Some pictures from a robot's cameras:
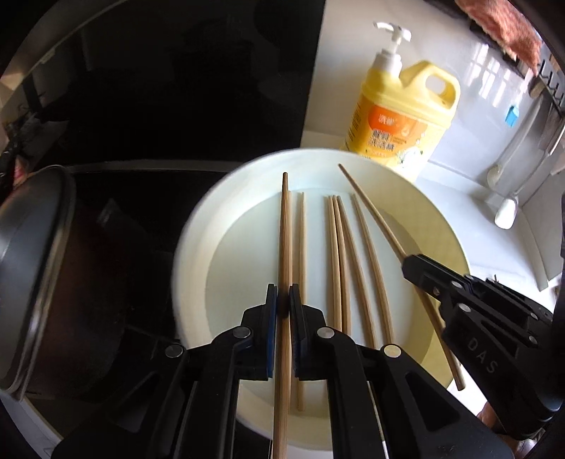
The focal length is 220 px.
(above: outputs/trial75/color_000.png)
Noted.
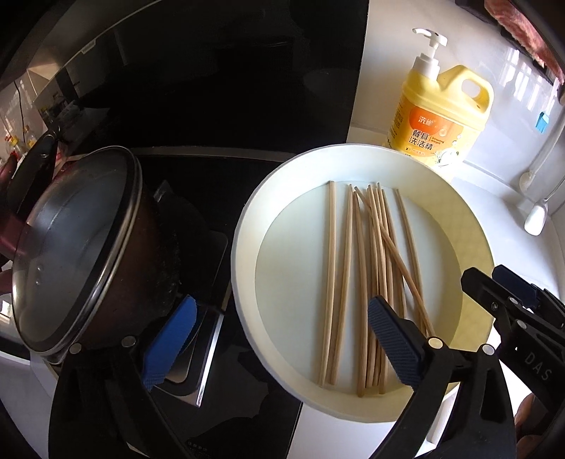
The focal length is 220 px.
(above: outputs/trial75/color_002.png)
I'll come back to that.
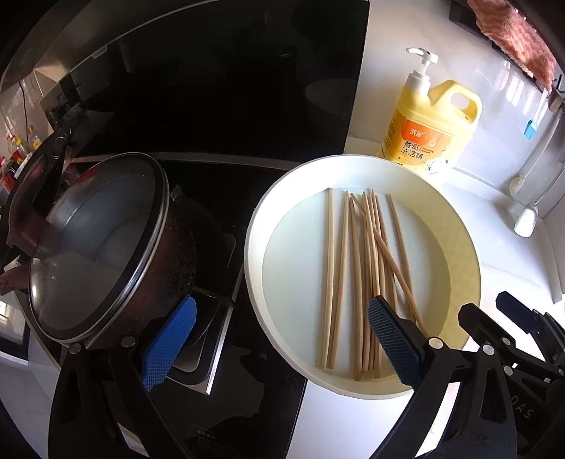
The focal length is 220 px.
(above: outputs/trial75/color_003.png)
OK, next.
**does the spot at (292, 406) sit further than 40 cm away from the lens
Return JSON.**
{"estimate": false}

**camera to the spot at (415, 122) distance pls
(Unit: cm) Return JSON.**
{"estimate_cm": 22.5}

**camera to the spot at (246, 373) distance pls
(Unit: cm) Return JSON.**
{"estimate_cm": 20.8}

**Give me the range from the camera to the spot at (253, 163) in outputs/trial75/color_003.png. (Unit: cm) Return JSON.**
{"estimate_cm": 36.9}

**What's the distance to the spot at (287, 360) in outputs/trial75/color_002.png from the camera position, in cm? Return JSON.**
{"estimate_cm": 17.4}

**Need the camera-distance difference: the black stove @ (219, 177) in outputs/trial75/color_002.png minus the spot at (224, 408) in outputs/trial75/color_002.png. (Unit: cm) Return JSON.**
{"estimate_cm": 15.1}

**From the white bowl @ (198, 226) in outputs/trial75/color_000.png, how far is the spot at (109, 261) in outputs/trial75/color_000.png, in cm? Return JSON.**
{"estimate_cm": 8.3}

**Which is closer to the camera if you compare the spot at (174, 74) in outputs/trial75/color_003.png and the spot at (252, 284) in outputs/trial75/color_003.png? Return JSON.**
{"estimate": "spot at (252, 284) in outputs/trial75/color_003.png"}

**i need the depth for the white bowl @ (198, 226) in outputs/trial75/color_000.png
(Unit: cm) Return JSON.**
{"estimate_cm": 17.2}

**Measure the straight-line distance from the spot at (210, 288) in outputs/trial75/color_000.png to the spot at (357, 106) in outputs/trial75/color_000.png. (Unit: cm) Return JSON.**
{"estimate_cm": 27.4}

